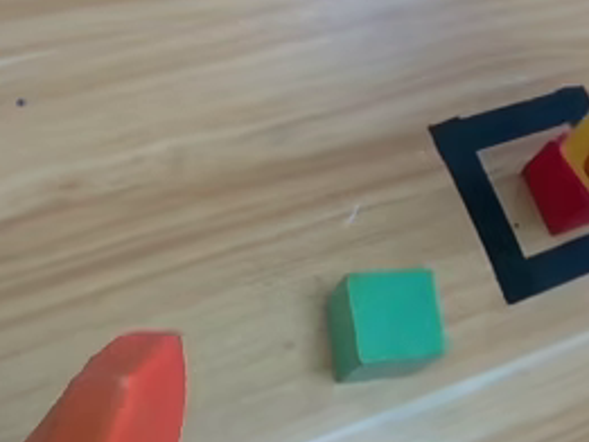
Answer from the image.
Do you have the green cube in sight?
yes
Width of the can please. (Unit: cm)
can't see any can
